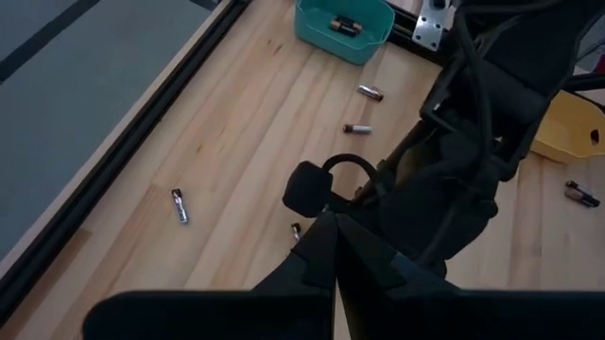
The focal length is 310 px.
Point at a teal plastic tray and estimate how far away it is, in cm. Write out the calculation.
Position in the image: (312, 26)
Edge pixels: (295, 32), (388, 32)
Apparent size = 388 − 295 = 93 px
True size ≈ 15.5 cm
Depth = focal length × true size / apparent size = 310 × 15.5 / 93 = 51.7 cm
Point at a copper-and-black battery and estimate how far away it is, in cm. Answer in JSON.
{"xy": [577, 192], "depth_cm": 50.2}
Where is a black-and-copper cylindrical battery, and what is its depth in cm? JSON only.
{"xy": [337, 25], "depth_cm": 52.3}
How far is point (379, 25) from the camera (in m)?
0.520
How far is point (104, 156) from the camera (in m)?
0.353
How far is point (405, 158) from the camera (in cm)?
22.0
